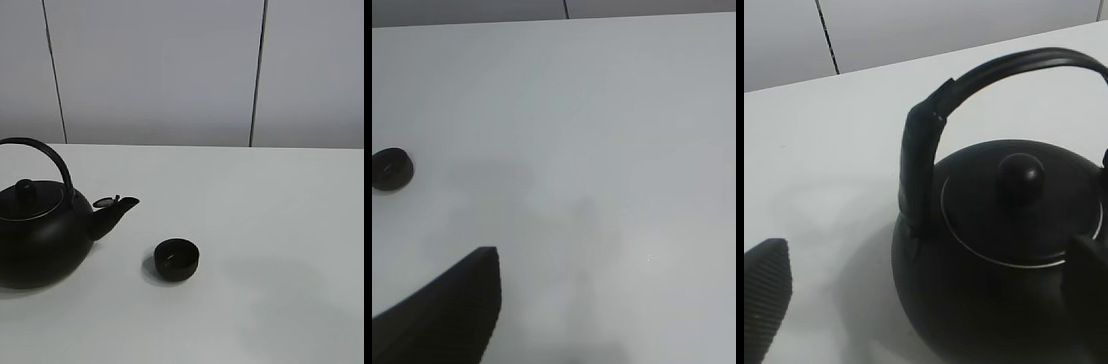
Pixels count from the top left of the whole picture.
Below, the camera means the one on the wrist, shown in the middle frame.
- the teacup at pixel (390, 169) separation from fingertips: 38 cm.
